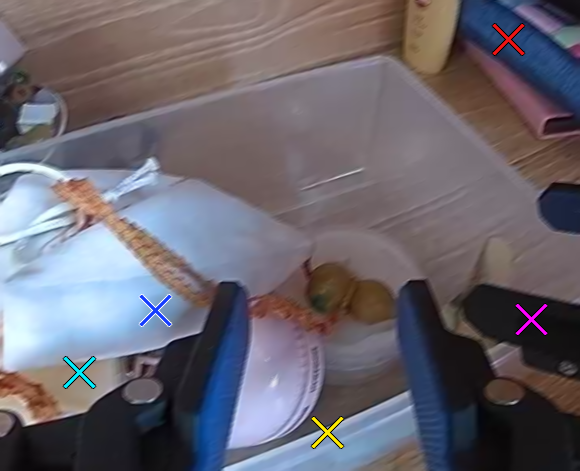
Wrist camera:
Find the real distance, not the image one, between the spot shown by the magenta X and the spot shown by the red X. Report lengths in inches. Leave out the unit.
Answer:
10.0
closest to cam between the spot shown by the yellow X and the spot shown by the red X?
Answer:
spot shown by the yellow X
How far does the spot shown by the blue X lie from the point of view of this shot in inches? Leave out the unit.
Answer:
4.6
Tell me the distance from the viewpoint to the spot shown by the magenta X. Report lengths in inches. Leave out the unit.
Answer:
4.7
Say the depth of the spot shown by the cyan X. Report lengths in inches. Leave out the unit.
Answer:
4.6
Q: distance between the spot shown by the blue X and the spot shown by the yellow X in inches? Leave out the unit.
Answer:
2.0
